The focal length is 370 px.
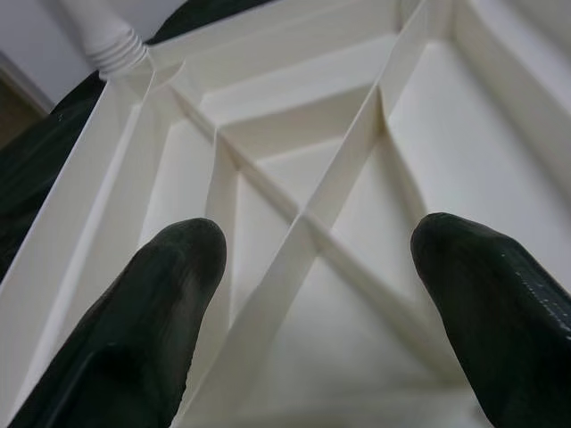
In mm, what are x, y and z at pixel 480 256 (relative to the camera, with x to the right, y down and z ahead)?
(37, 9, 70)

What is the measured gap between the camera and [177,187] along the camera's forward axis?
203mm

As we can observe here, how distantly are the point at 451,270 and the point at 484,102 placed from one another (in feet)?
0.40

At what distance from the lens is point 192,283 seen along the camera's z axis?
0.08 metres

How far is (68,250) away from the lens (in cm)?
17.8

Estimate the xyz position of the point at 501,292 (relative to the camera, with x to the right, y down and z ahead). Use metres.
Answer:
(0.038, 0.014, 0.064)

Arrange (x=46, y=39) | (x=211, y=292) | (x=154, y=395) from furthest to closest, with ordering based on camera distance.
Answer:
1. (x=46, y=39)
2. (x=211, y=292)
3. (x=154, y=395)

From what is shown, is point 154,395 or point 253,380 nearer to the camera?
point 154,395

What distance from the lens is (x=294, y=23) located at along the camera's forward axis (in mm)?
251

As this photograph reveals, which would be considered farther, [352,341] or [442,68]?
[442,68]

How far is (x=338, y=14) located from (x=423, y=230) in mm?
210

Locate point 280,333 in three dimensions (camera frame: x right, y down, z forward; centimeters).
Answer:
(-0.3, 4.4, 13.2)

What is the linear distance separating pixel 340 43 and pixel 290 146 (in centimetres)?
10.2

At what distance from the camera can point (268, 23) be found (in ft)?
0.82

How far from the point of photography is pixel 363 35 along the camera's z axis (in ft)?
0.79

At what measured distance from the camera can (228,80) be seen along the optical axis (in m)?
0.26

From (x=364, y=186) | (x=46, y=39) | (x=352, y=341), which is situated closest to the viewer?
(x=352, y=341)

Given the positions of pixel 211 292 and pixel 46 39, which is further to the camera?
pixel 46 39

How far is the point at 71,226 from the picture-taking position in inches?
7.25

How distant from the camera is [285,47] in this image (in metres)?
0.25

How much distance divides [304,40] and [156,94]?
4.25 inches

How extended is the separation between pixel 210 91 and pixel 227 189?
10.7 cm
